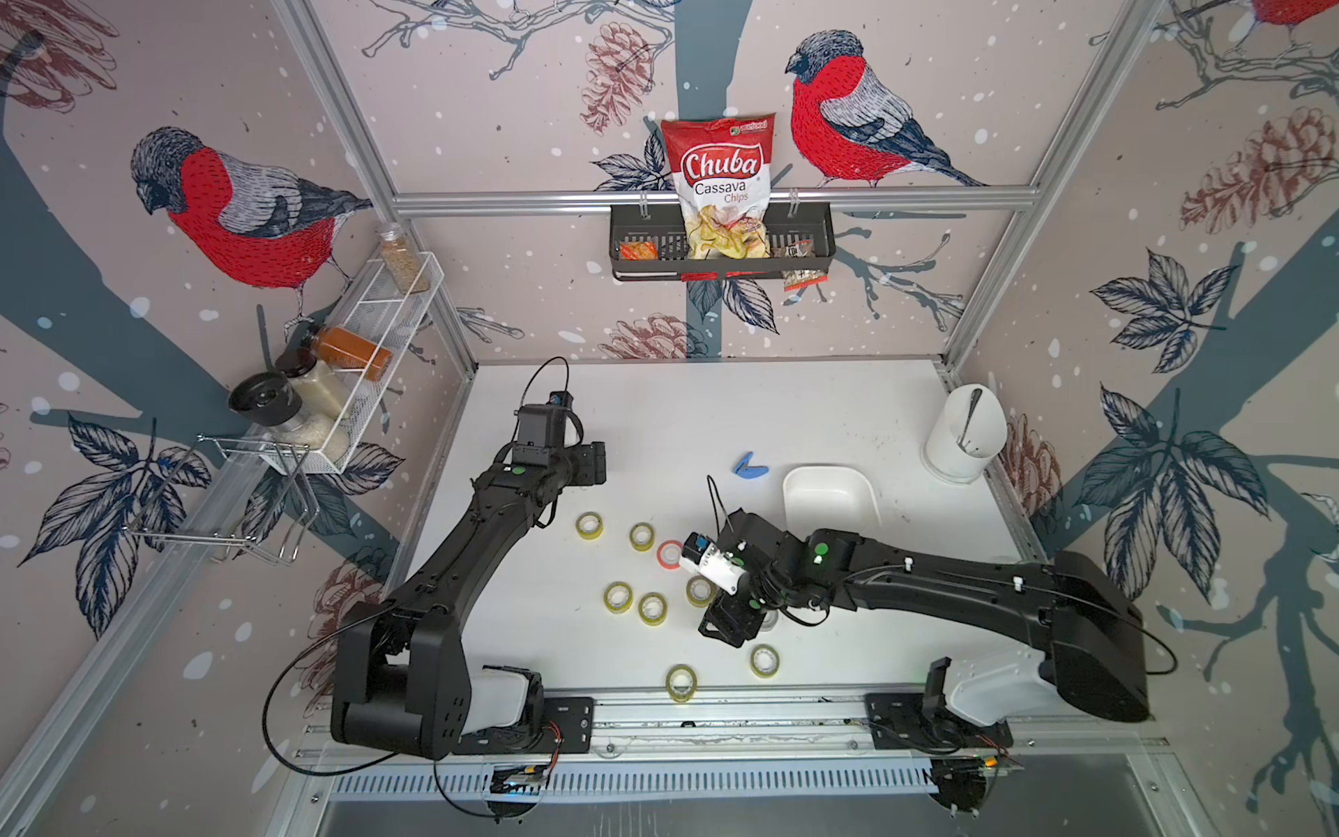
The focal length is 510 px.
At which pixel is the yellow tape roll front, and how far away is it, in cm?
(763, 658), 80.1 cm
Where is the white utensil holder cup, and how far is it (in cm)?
(966, 435), 97.6 cm
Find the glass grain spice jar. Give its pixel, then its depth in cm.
(404, 268), 86.6 cm
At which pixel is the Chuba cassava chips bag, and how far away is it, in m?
(720, 166), 0.817 m
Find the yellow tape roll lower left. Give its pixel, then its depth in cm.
(618, 597), 86.4 cm
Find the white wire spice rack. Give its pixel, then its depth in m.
(367, 342), 0.746 m
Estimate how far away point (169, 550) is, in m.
0.543
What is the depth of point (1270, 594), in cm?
60.0
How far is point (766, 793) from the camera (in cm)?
70.1
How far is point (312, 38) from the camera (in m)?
0.734
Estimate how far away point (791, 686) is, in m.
0.797
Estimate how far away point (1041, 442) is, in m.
0.970
